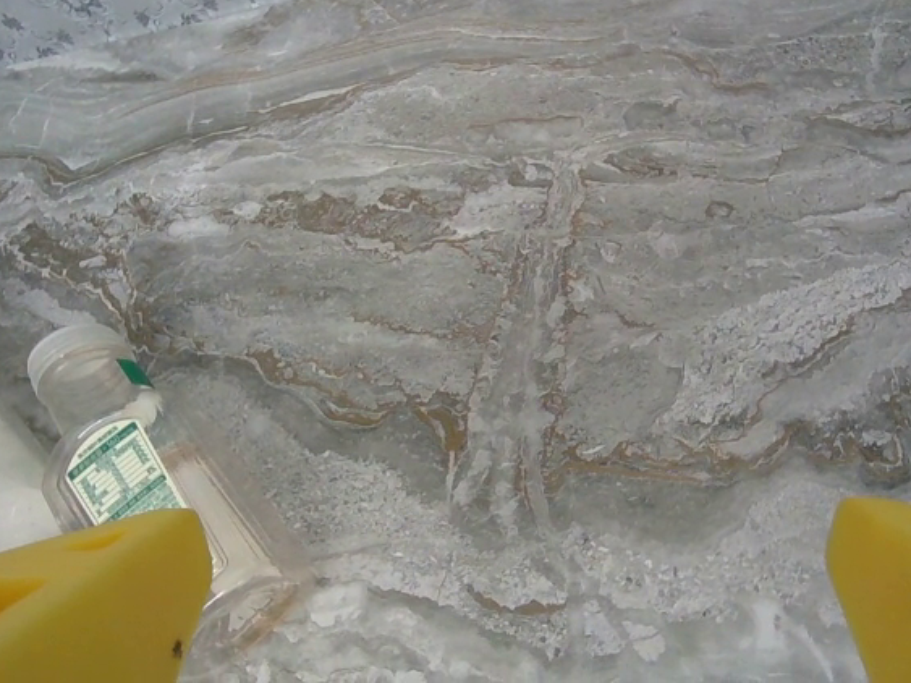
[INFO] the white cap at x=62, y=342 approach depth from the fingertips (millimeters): 177
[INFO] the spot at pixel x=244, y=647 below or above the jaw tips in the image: below
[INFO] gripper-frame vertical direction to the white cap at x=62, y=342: down
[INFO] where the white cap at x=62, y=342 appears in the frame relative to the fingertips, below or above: above
